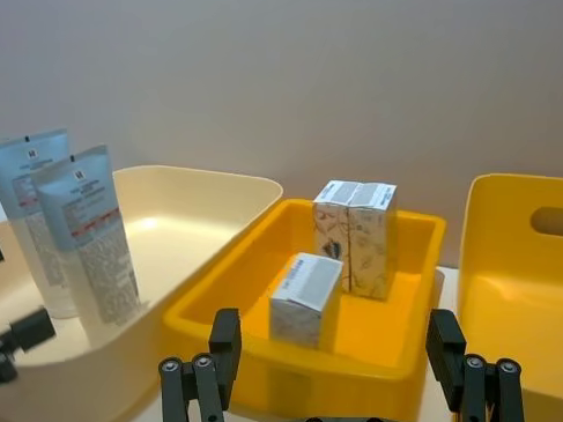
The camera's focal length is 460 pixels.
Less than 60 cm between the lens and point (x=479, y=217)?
Yes.
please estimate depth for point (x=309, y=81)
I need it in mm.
492 mm.
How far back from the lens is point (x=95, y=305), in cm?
36.4 cm.
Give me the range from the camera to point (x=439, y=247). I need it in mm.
400 mm.
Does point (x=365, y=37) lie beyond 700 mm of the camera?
No.
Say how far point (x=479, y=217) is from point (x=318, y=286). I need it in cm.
23.1 cm.
